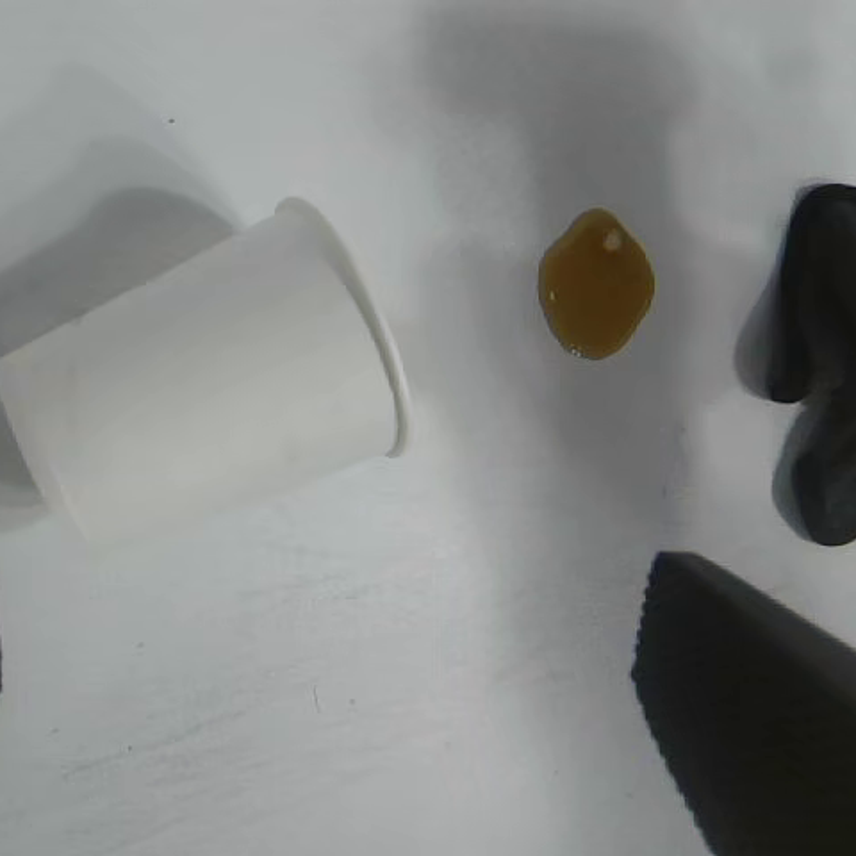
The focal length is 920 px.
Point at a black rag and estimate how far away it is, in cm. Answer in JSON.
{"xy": [835, 411], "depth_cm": 33.1}
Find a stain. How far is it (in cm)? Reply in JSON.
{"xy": [598, 284], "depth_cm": 29.4}
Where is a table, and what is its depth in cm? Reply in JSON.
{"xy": [336, 678], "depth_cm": 27.2}
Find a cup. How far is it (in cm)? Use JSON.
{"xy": [202, 370], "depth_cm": 18.8}
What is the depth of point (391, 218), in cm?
26.5
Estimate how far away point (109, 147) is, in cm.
23.0
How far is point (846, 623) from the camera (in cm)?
36.3
